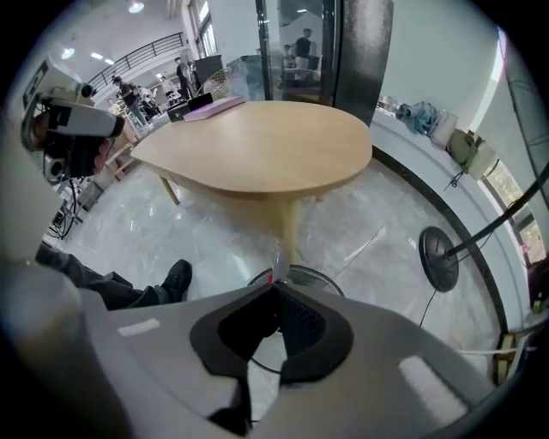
How much is the distance from the point at <189, 153> to the point at <239, 232>?
[A] 61.0 inches [B] 33.2 inches [C] 18.0 inches [D] 112.0 inches
[C] 18.0 inches

How far into the scene is the point at <377, 197>, counting from the camera?
[A] 15.4 inches [B] 27.3 inches
[B] 27.3 inches

Camera distance of the point at <239, 232>?
[A] 25.2 inches [B] 12.8 inches
[A] 25.2 inches

The point at <353, 162> or the point at <357, 288>, which one's closer?
[A] the point at <353, 162> [B] the point at <357, 288>
[A] the point at <353, 162>

How much distance lies between the point at <357, 288> and the point at <377, 197>, point to point?
[A] 14.8 inches [B] 23.1 inches [C] 9.5 inches [D] 6.1 inches
[B] 23.1 inches

The point at <255, 187> or the point at <250, 261>: which one is nearer the camera?
[A] the point at <250, 261> [B] the point at <255, 187>
[B] the point at <255, 187>

How much distance separates the camera from the point at <189, 153>?
[A] 17.9 inches [B] 9.1 inches [C] 12.8 inches
[B] 9.1 inches

Tell me the distance between the point at <255, 187> and the point at <353, 162>.
[A] 5.9 inches [B] 9.9 inches [C] 28.3 inches [D] 16.8 inches
[A] 5.9 inches

